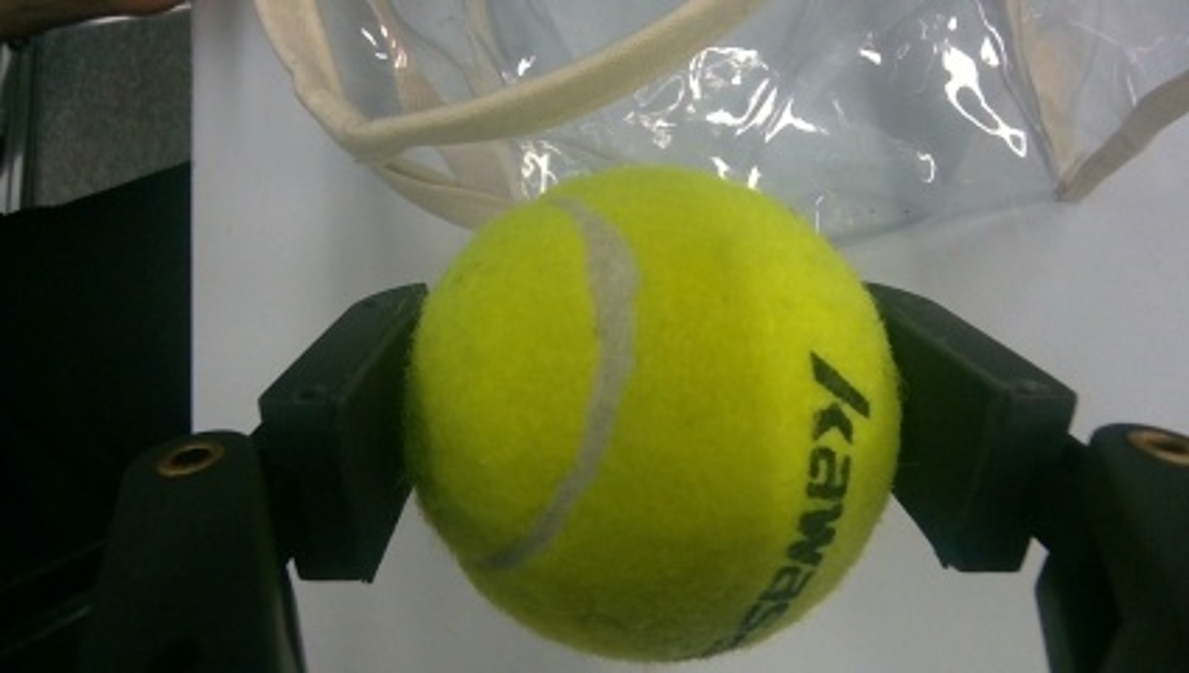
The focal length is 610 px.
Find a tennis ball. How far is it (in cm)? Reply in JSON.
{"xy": [654, 402], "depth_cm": 6.6}
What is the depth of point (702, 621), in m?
0.071
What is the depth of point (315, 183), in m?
0.287
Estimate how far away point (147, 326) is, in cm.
37.7
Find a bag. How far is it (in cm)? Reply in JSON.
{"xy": [898, 110], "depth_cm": 27.4}
